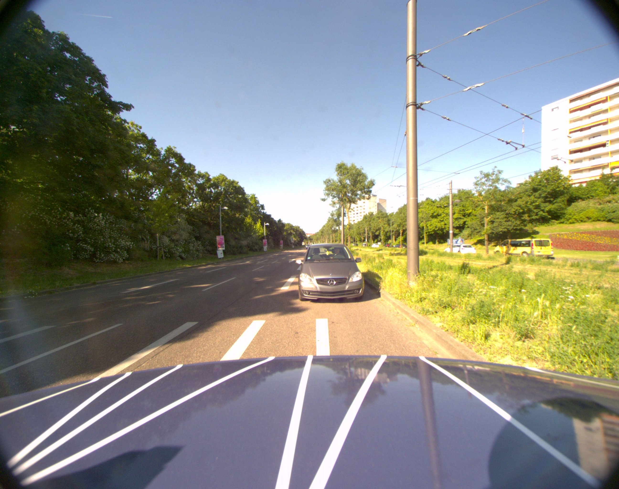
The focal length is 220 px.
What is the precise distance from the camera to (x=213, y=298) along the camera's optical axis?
24.0ft

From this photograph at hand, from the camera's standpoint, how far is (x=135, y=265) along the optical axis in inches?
633

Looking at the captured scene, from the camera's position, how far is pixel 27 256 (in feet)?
38.3

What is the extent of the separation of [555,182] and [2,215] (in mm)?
60465

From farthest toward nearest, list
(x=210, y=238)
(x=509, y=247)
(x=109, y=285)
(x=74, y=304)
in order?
(x=210, y=238), (x=509, y=247), (x=109, y=285), (x=74, y=304)

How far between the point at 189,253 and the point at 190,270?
6.43 metres

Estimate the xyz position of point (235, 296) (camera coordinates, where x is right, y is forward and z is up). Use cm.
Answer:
(-261, 751, -170)

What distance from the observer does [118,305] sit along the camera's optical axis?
683cm

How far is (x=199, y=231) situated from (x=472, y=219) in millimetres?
50702

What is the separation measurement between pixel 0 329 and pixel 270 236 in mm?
58195

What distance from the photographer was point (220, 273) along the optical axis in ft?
46.1

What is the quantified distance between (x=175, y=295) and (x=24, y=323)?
10.8ft

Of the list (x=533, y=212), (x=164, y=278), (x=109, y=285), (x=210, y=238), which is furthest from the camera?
(x=533, y=212)

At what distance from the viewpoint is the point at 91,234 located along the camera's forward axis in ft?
46.2

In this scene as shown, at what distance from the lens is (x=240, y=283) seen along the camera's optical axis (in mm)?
9851

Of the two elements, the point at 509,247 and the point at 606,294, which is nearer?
the point at 606,294

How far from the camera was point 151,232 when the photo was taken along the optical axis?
66.8ft

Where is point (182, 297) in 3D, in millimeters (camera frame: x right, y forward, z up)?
(-4494, 7633, -1761)

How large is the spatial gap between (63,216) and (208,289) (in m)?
14.4

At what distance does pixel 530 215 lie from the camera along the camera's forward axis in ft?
106

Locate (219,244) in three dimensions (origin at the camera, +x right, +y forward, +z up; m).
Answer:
(-10.44, 24.95, 0.33)

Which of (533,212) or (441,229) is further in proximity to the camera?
(441,229)

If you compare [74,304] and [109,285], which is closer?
[74,304]
